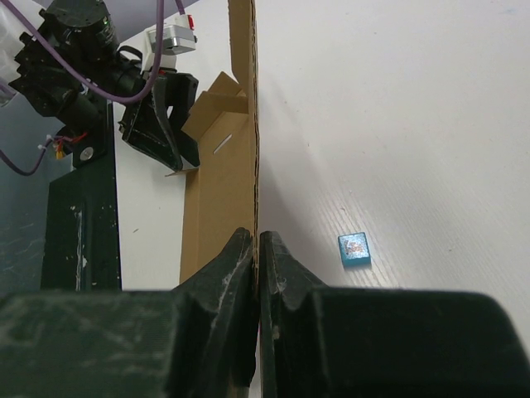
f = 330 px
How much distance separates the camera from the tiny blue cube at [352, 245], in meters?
0.337 m
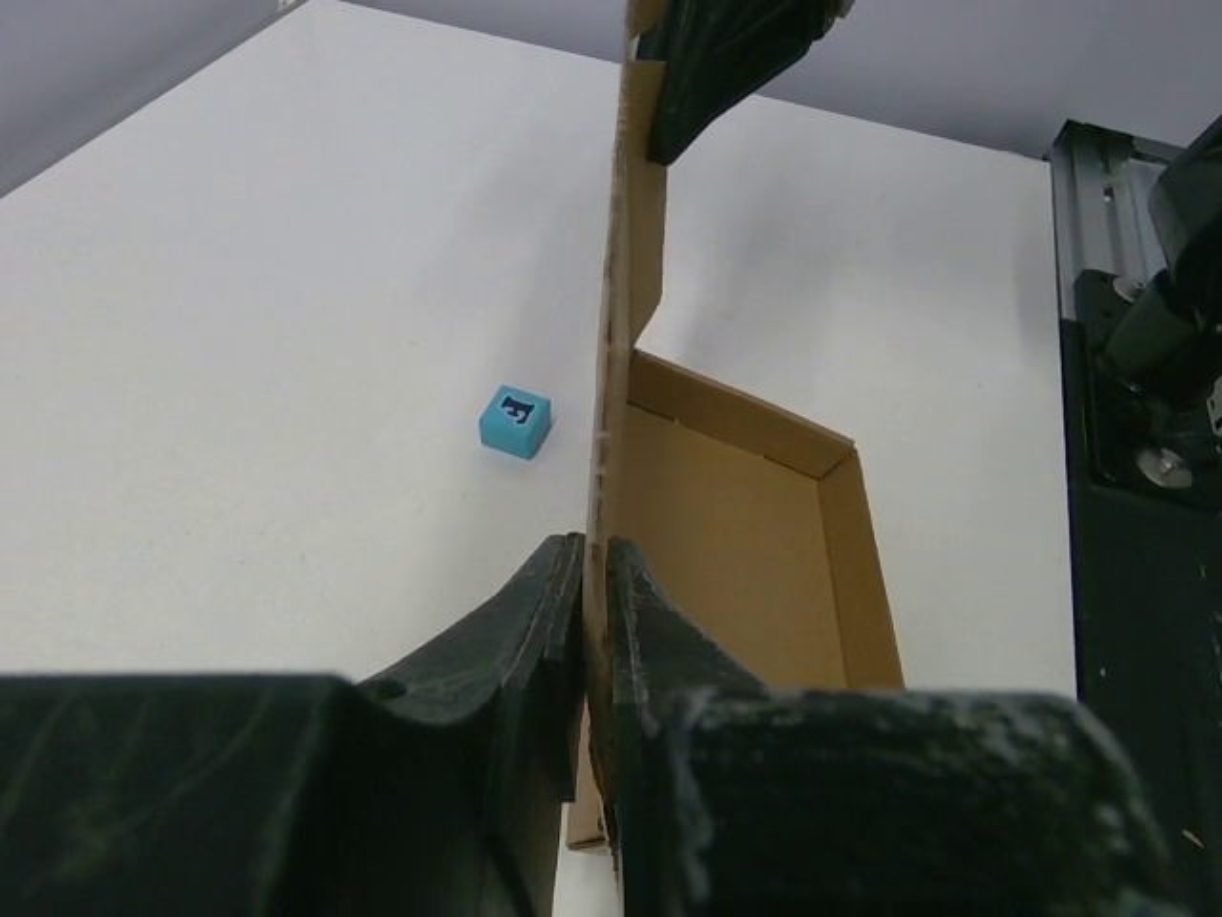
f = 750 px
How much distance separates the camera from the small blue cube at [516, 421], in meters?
0.387 m
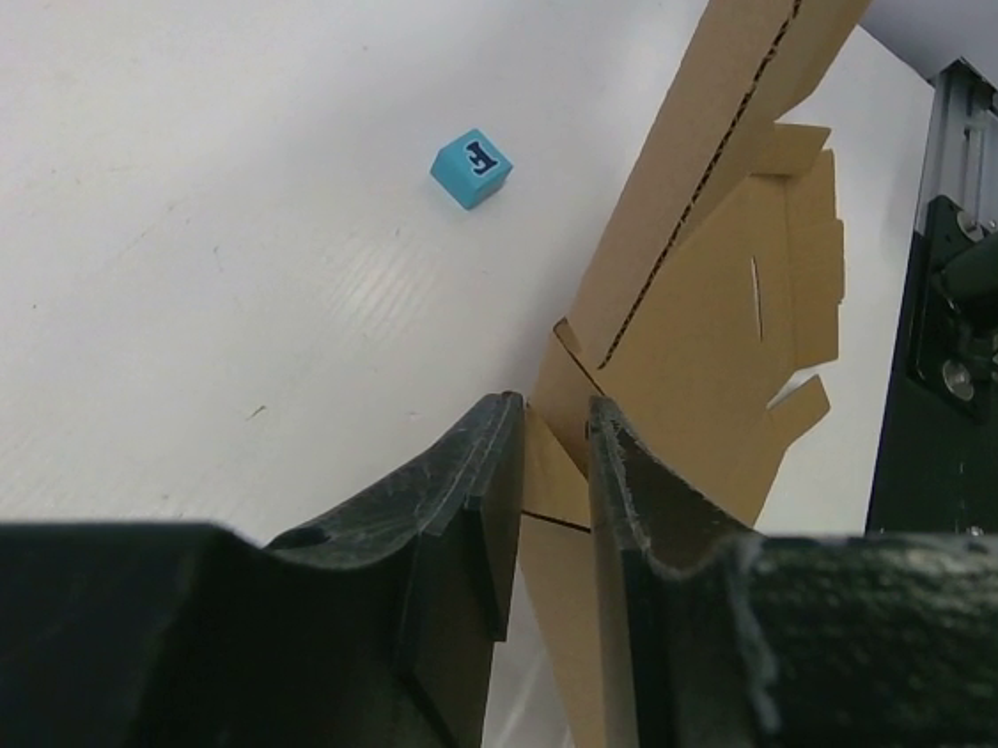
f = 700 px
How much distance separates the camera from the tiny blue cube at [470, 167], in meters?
0.351 m
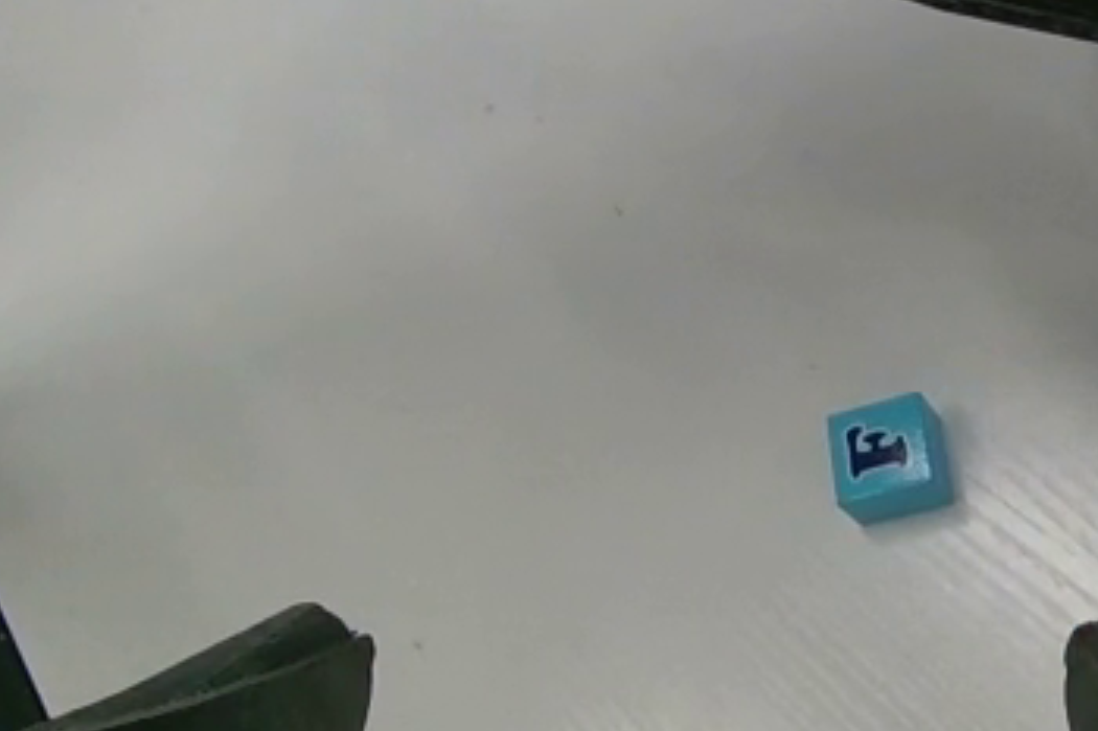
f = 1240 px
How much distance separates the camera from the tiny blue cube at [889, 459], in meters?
0.344 m
